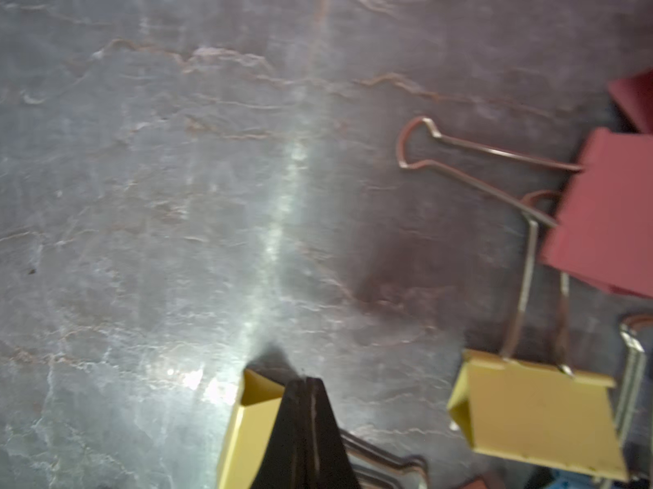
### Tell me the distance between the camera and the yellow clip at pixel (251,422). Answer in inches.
5.0 in

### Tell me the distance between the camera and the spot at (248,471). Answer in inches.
5.2 in

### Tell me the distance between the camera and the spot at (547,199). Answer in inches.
4.8 in

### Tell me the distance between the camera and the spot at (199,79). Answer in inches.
4.8 in

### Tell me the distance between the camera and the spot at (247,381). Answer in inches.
5.2 in

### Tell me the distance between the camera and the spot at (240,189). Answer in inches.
5.0 in

